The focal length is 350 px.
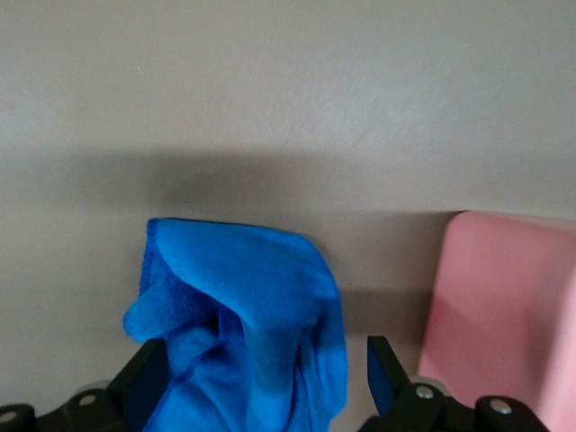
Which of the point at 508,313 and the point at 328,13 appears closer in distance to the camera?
the point at 508,313

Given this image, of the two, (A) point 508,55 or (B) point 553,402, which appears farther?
(A) point 508,55

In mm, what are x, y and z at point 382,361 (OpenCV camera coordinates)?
(34, 52, 125)

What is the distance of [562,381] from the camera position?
0.11 m

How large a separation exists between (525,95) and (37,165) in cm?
27.1

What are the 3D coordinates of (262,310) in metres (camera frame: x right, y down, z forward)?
(-0.013, 0.043, 0.162)

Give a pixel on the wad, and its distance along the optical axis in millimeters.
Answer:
(243, 316), 162 millimeters

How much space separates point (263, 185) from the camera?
0.20 metres

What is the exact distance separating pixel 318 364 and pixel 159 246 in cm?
10.3

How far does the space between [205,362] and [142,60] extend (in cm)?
16.8

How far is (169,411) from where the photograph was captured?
0.19m

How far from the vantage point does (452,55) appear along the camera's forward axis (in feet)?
0.60

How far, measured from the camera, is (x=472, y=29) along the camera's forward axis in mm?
179

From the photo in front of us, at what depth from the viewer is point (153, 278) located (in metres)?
0.20

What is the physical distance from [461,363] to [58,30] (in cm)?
26.0

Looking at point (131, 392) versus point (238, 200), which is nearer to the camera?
point (131, 392)

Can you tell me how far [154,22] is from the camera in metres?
0.18

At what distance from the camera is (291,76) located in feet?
0.60
